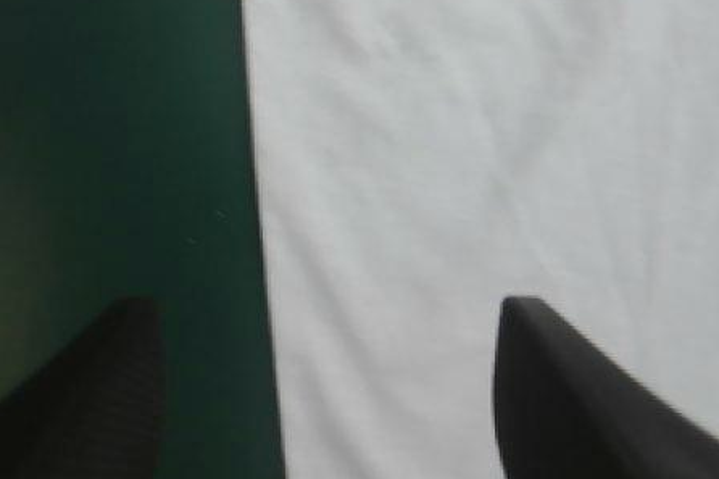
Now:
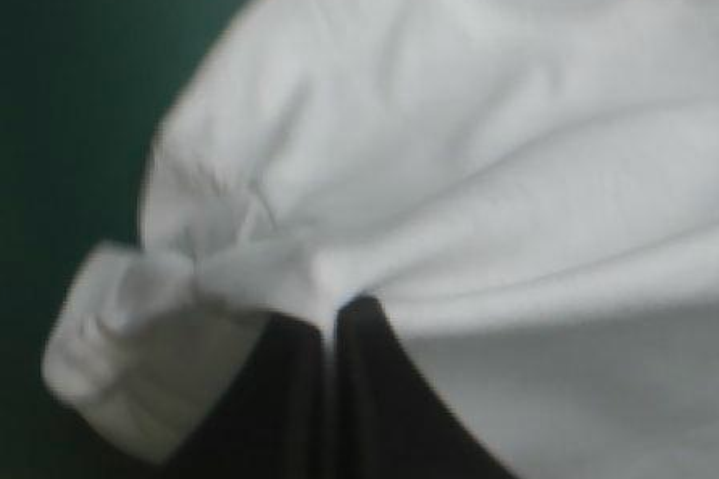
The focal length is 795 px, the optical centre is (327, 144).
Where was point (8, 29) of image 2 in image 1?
out of view
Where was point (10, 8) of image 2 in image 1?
out of view
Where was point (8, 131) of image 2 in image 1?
out of view
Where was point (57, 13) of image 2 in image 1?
out of view
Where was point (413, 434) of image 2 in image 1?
on the gripper
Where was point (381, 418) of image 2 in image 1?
on the gripper
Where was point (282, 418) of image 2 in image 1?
on the gripper
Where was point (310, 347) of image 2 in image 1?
on the gripper
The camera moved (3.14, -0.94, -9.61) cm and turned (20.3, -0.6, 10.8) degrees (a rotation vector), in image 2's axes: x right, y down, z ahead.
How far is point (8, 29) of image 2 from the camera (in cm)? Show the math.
Same point in image 1: out of view, so can't triangulate
Depth by eye ≈ 40.7 cm
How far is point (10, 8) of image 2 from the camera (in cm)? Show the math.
Same point in image 1: out of view, so can't triangulate
Depth by eye ≈ 41.0 cm
